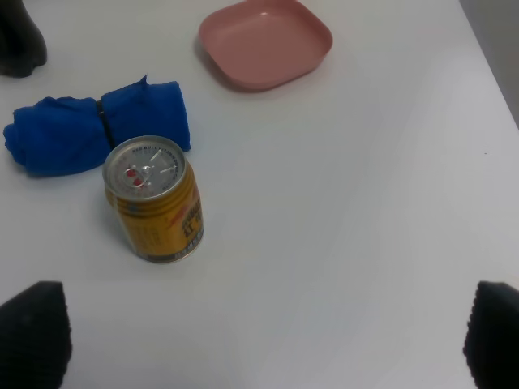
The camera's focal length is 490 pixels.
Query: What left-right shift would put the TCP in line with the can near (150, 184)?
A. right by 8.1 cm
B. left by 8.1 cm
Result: B. left by 8.1 cm
